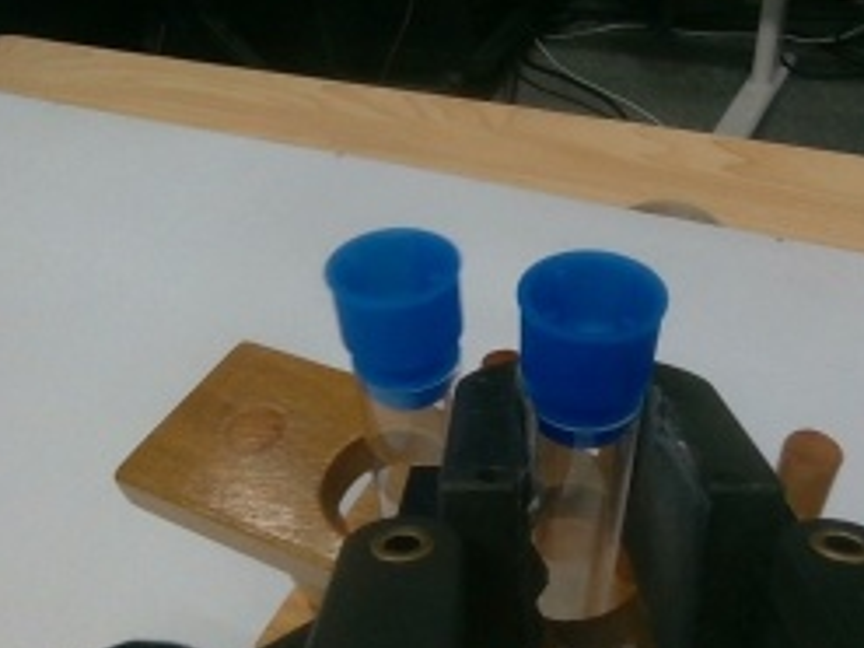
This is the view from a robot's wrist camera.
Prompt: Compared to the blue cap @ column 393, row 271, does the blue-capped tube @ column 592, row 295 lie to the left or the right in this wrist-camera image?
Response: right

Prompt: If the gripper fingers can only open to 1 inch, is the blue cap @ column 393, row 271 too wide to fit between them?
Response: no

